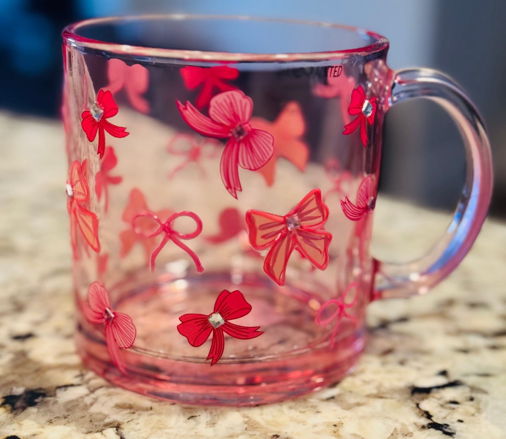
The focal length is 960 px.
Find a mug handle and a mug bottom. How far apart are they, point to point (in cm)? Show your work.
Mug handle: pixel (469, 198), depth ≈ 28.2 cm
Mug bottom: pixel (241, 360), depth ≈ 26.3 cm
Offset in the image plane ≈ 8.0 cm
Depth offset = 28.2 − 26.3 = 1.9 cm
Total distance = √(offset in the image plane² + depth offset²) = √(8.0² + 1.9²) = 8.2 cm
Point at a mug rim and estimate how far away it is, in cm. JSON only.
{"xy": [218, 56], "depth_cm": 24.0}
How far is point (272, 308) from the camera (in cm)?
31.0
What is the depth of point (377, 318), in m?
0.318
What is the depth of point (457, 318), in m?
0.319
